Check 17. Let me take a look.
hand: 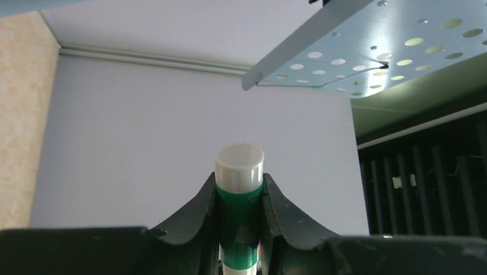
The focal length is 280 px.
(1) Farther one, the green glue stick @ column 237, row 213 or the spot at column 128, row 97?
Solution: spot at column 128, row 97
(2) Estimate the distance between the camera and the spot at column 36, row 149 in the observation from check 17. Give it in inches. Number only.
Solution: 24.7
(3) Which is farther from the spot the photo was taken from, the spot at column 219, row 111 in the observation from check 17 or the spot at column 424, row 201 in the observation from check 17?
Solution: spot at column 424, row 201 in the observation from check 17
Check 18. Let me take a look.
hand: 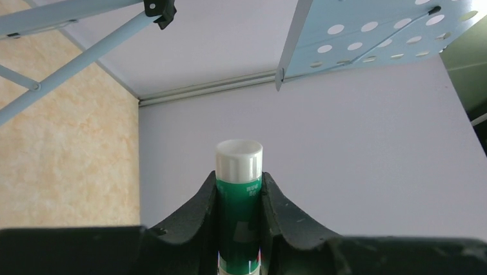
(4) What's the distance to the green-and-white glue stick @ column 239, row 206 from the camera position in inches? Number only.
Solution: 4.4
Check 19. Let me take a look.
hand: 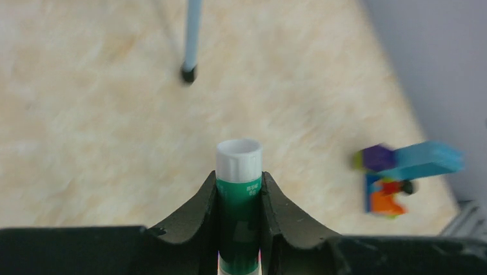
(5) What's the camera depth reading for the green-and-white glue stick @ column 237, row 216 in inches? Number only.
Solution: 4.4
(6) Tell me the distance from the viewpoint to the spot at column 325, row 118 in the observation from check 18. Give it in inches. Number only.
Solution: 32.7
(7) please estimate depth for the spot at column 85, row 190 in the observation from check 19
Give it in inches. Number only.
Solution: 10.7
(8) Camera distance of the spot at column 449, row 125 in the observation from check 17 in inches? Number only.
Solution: 75.7
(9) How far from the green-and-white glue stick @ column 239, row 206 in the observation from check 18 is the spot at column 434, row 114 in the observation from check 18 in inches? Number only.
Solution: 34.3
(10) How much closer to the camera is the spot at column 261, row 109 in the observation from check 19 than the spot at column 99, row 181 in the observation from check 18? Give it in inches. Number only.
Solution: 7.8
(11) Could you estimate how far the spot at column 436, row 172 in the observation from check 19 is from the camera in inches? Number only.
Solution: 16.0
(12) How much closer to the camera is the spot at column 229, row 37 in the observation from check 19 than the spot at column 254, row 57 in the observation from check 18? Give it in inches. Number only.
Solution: 15.4
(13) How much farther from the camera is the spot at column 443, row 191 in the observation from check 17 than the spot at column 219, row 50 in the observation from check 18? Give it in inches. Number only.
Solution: 47.4
